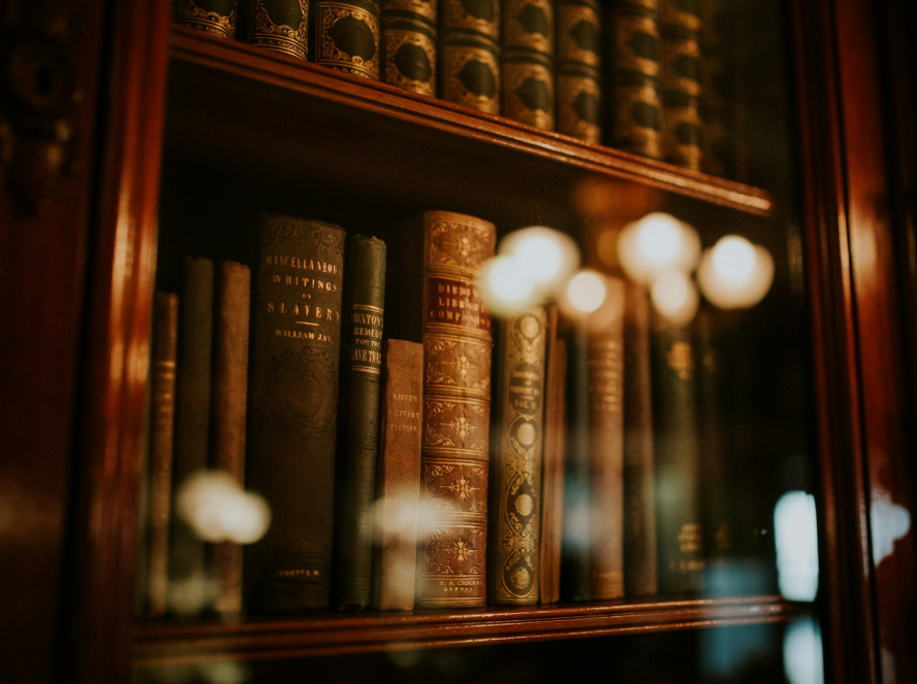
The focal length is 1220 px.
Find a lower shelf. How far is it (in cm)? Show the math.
Pixel: (437, 626)
Edges: (133, 652), (803, 611)
Apparent span = √((803 - 133)² + (652 - 611)²) = 671 px
True span ≈ 35.1 cm
Distance = focal length · true span / apparent span = 1220 · 35.1 / 671 = 63.8 cm
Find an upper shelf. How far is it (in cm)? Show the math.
Pixel: (384, 129)
Edges: (170, 92), (772, 203)
Apparent span = √((772 - 170)² + (203 - 92)²) = 612 px
True span ≈ 34.1 cm
Distance = focal length · true span / apparent span = 1220 · 34.1 / 612 = 68.0 cm
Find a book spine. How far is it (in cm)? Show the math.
Pixel: (454, 412)
Edges: (454, 607), (457, 214)
Apparent span = √((457 - 454)² + (607 - 214)²) = 393 px
True span ≈ 22.4 cm
Distance = focal length · true span / apparent span = 1220 · 22.4 / 393 = 69.5 cm
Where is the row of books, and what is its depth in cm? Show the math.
Pixel: (412, 434)
Edges: (153, 401), (697, 471)
Apparent span = √((697 - 153)² + (471 - 401)²) = 548 px
True span ≈ 30.5 cm
Distance = focal length · true span / apparent span = 1220 · 30.5 / 548 = 67.9 cm
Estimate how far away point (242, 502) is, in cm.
62.0
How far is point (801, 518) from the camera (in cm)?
75.2
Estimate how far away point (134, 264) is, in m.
0.563
